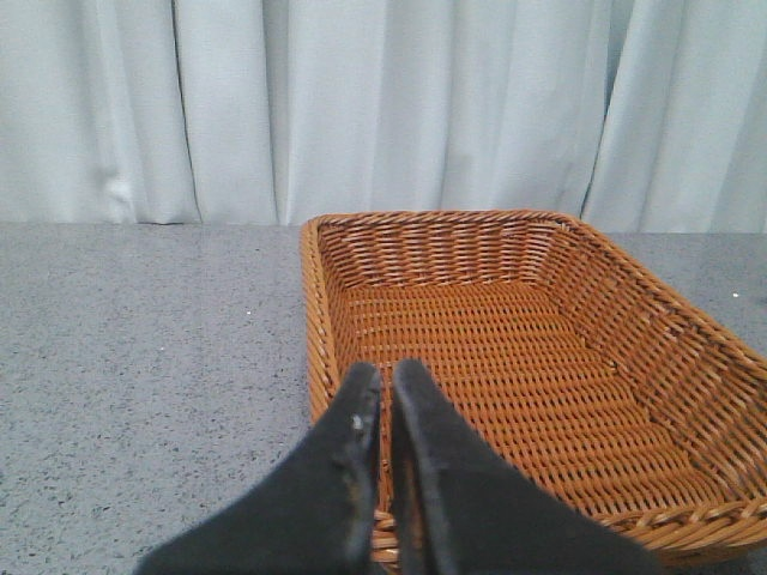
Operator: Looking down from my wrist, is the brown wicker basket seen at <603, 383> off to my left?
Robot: No.
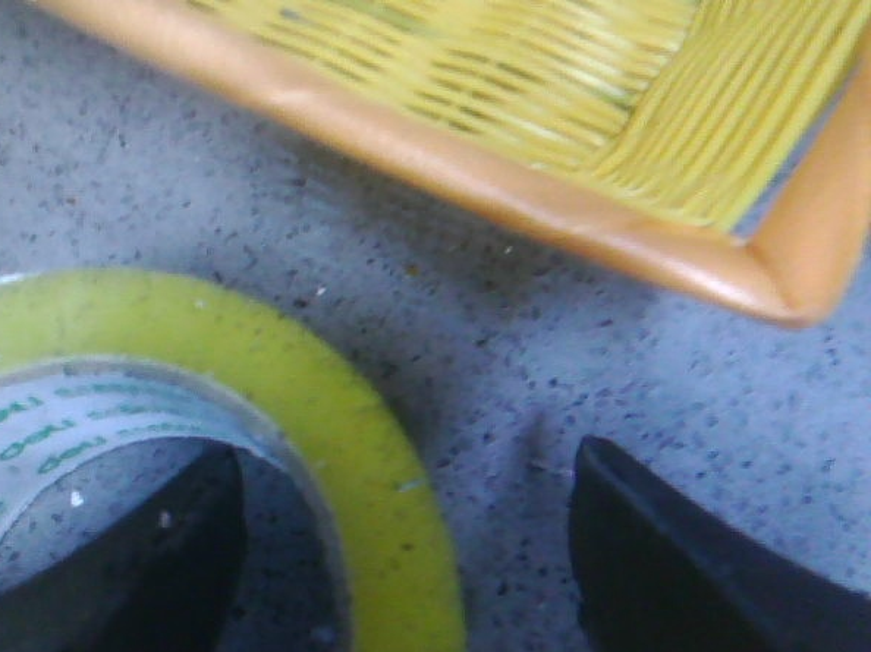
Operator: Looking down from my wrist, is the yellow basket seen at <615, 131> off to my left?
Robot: No.
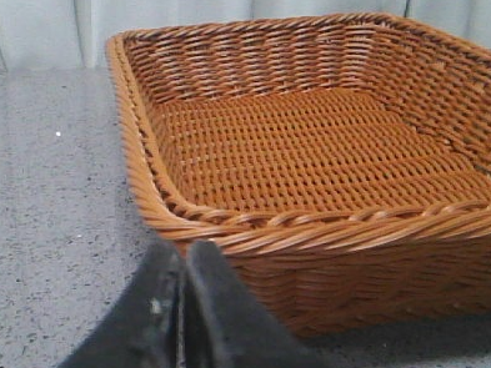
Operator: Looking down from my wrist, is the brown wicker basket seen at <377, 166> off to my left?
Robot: No.
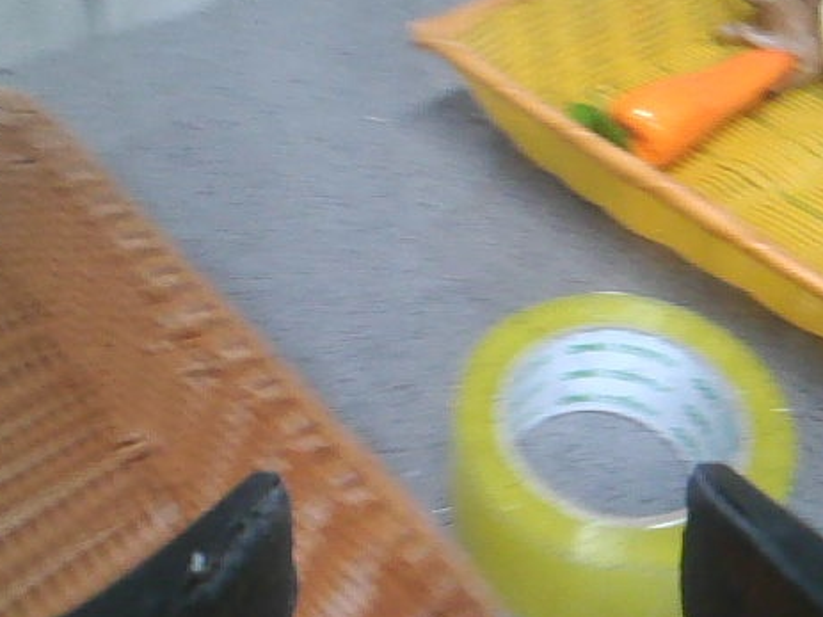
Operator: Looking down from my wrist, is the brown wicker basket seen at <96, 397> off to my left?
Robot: Yes.
